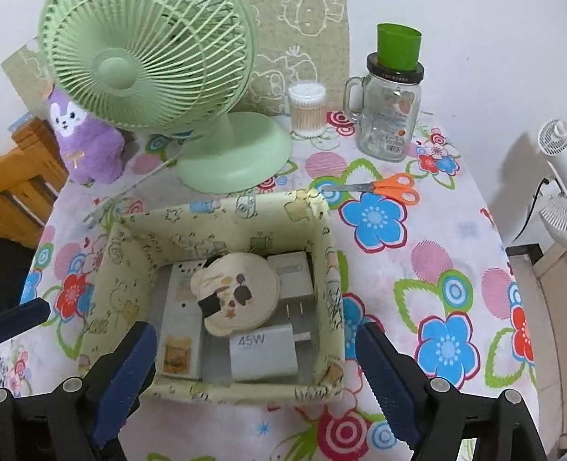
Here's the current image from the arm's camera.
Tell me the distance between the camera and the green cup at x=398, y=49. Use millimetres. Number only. 252
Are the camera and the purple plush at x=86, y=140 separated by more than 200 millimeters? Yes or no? yes
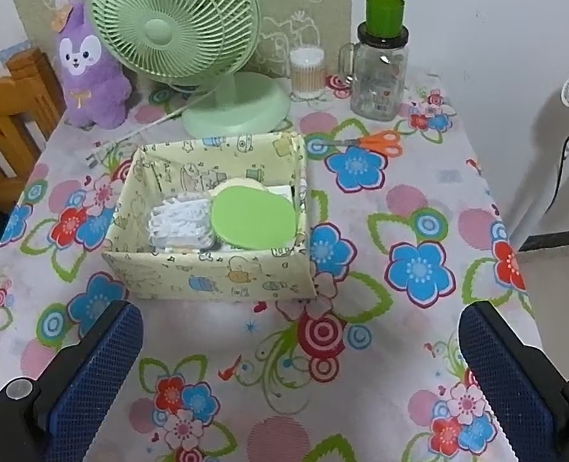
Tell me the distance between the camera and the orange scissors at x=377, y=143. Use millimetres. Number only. 548
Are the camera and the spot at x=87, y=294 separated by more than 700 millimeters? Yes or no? no
